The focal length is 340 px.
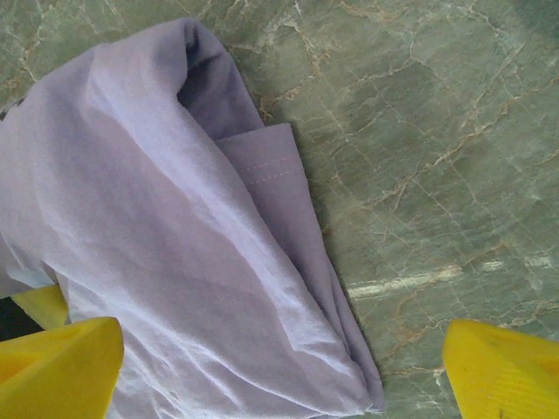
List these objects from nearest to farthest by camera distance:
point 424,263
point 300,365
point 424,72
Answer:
point 424,72 → point 424,263 → point 300,365

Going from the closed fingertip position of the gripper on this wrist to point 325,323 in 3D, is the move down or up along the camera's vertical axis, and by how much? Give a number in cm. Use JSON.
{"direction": "down", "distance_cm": 2.5}

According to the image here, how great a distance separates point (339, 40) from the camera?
0.145 metres

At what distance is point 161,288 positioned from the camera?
177 millimetres

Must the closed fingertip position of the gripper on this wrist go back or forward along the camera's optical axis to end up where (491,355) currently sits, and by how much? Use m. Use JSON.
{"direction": "back", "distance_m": 0.020}

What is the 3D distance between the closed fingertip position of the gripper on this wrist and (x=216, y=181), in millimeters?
80

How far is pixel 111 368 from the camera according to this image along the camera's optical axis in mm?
89

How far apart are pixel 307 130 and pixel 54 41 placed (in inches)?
5.87

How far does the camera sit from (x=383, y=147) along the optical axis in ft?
0.503

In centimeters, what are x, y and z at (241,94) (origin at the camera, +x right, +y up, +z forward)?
(-2.0, 5.4, 16.3)

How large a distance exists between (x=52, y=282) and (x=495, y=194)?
9.74 inches

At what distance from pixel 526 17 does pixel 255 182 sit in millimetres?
127

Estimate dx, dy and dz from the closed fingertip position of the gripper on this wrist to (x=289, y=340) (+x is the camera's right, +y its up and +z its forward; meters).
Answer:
(0.003, -0.037, 0.091)

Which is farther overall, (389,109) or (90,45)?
(90,45)

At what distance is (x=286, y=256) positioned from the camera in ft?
0.543

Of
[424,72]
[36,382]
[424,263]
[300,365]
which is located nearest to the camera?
[36,382]

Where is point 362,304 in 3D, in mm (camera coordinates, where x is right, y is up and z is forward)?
(42, -52, 180)

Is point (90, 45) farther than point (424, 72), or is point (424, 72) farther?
point (90, 45)

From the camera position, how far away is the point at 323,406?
0.187 m

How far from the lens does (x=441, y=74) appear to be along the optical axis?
0.138 metres

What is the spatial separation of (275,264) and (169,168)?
2.63 inches

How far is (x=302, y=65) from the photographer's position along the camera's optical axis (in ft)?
0.500

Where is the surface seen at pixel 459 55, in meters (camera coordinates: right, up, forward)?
(0.070, 0.060, 0.134)

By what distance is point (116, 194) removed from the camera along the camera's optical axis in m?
0.171

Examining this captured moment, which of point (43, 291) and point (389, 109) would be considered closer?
point (389, 109)

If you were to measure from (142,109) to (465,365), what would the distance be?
0.484 feet

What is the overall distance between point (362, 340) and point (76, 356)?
5.84 inches
